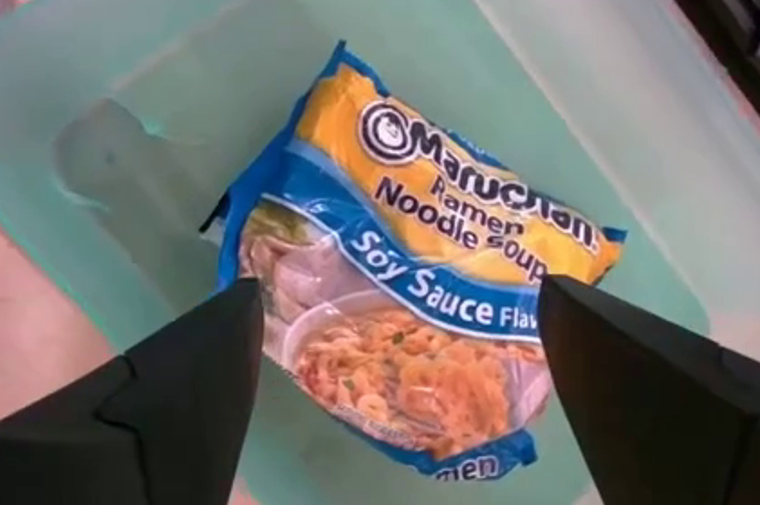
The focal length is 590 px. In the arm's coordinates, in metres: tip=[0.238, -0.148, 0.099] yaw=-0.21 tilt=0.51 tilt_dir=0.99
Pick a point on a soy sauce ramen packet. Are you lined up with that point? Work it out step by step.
Soy sauce ramen packet: pixel (414, 312)
Going straight down, the gripper lands at: (348, 298)
Offset right in the picture ≈ 0.020 m
Offset up in the picture ≈ -0.004 m
Picture right, in the arm's axes = (cos(yaw), sin(yaw)) = (cos(-0.21), sin(-0.21)) = (0.978, -0.208)
Picture up, in the arm's axes = (-sin(yaw), cos(yaw)) = (0.208, 0.978)
Move = offset right × picture right + offset up × picture up = 0.020 × (0.978, -0.208) + (-0.004) × (0.208, 0.978) = (0.019, -0.008) m
Target = tip + move = (0.238, -0.148) + (0.019, -0.008) = (0.257, -0.156) m
Length of the move = √(0.019² + (-0.008)²) = 0.021 m
Lined up (within 0.02 m)? 0.021 ≥ 0.02, so no
